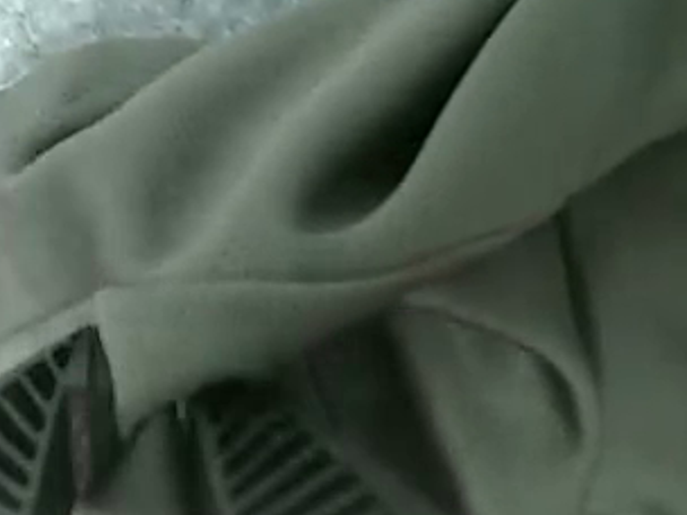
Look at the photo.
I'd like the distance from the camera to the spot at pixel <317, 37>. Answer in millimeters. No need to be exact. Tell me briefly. Close to 149 millimeters.
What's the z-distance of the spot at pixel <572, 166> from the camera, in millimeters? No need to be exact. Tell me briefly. Close to 151 millimeters.
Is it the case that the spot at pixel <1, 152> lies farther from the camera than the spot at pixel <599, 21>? yep
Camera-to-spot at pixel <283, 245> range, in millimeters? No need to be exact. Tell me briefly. Depth: 128 millimeters.
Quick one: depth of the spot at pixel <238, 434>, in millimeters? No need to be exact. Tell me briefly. Roughly 112 millimeters from the viewpoint.
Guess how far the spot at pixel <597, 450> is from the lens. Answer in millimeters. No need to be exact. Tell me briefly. 169 millimeters, roughly.
